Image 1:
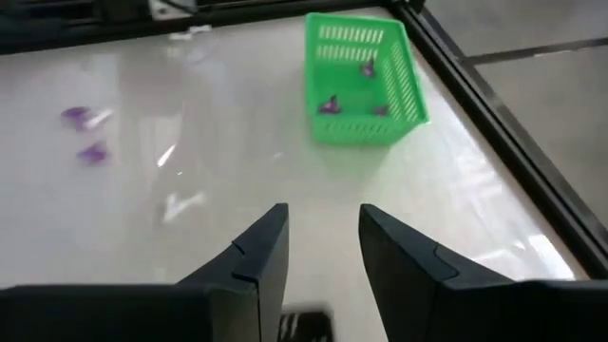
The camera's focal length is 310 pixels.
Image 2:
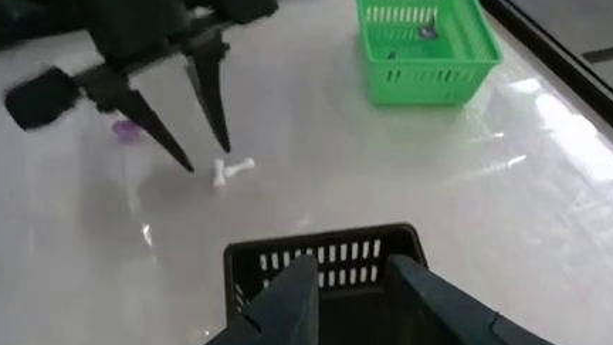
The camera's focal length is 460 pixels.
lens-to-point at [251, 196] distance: 13.8 inches
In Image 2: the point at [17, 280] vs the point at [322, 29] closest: The point at [17, 280]
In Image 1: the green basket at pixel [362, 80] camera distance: 14.9 inches
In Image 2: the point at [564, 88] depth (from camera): 17.4 inches
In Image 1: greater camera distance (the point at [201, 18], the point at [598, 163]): The point at [598, 163]
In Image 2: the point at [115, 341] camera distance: 10.9 inches
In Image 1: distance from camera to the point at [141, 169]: 11.4 inches
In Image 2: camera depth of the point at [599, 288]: 11.9 inches
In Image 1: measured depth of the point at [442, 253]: 2.8 inches
